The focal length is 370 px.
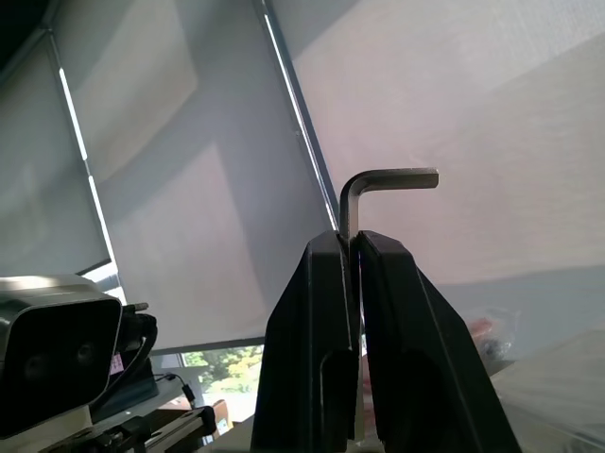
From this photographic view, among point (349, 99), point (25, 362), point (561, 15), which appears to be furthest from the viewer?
point (349, 99)

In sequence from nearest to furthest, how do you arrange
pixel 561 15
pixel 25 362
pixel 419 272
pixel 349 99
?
pixel 419 272 → pixel 25 362 → pixel 561 15 → pixel 349 99

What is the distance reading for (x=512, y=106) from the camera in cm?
65.8

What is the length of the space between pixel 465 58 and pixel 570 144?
0.790 feet

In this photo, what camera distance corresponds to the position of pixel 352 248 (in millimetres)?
92

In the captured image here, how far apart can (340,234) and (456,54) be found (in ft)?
2.473

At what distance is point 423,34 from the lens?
74.5cm

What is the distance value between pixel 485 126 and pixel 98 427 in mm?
746

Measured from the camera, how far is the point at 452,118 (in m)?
0.726

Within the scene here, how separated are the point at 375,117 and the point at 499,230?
34.8cm

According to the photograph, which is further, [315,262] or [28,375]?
[28,375]

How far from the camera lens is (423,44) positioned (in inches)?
29.46

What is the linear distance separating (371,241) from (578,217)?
0.698 m

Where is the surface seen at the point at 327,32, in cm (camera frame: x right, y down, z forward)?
(7.2, -45.7, 87.5)

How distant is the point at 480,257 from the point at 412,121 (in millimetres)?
308

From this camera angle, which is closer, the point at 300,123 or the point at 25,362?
the point at 25,362

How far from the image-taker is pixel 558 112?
0.615 meters

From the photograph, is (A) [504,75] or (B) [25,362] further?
(A) [504,75]

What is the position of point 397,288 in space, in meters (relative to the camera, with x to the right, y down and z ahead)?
(0.019, 0.012, 0.071)

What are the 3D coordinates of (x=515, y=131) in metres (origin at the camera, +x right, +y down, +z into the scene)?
(0.392, -0.169, 0.662)

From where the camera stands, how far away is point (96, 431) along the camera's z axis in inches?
5.46

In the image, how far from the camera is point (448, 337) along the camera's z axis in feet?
0.211

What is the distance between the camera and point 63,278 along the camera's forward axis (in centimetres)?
15.3
